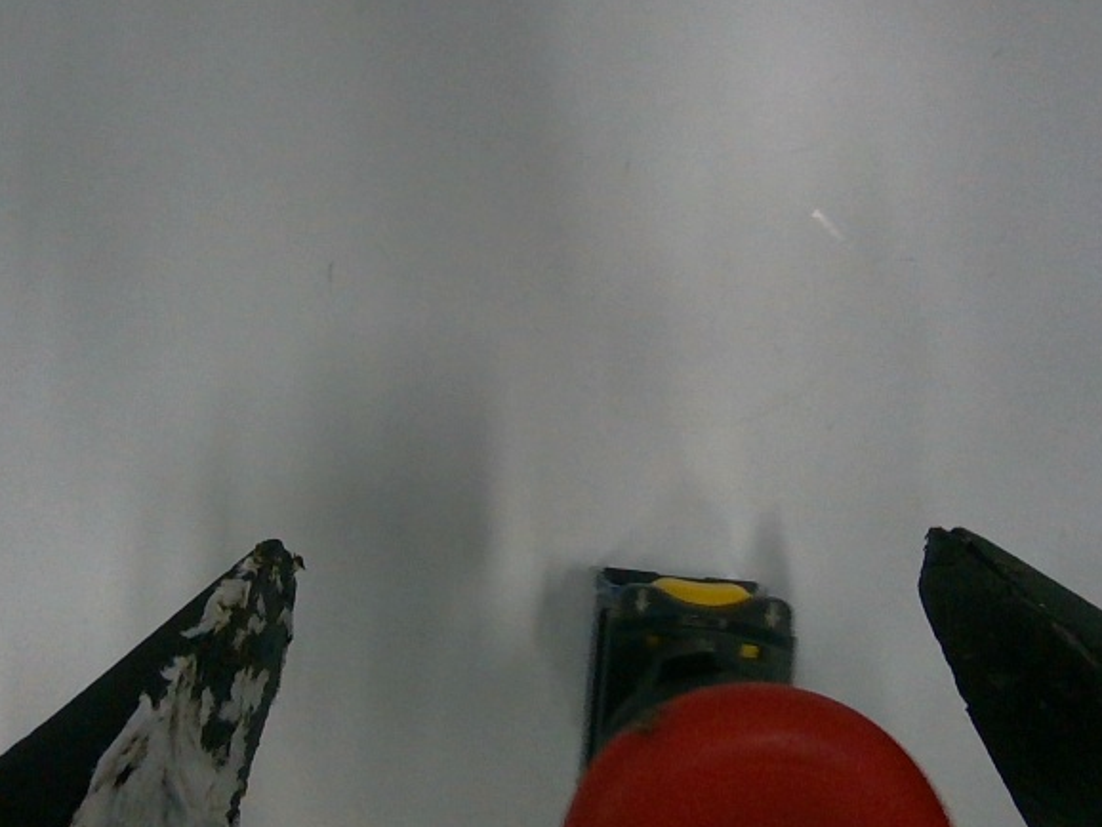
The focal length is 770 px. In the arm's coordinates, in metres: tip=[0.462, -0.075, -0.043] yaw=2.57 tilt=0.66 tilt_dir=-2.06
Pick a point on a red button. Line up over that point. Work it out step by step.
Red button: at (755, 768)
Where the gripper would land: (608, 539)
Offset right in the picture: about 0.011 m
Offset up in the picture: about -0.014 m
Picture right, in the arm's axes = (cos(yaw), sin(yaw)) = (cos(2.57), sin(2.57)) = (-0.841, 0.541)
Picture up, in the arm's axes = (-sin(yaw), cos(yaw)) = (-0.541, -0.841)
Move = offset right * picture right + offset up * picture up = 0.011 * (-0.841, 0.541) + (-0.014) * (-0.541, -0.841) = (-0.002, 0.018) m
New position = tip + move = (0.462, -0.075) + (-0.002, 0.018) = (0.460, -0.057) m
Length of the move = sqrt((-0.002)^2 + 0.018^2) = 0.018 m
Already lined up (within 0.02 m)? 0.018 < 0.02, so yes
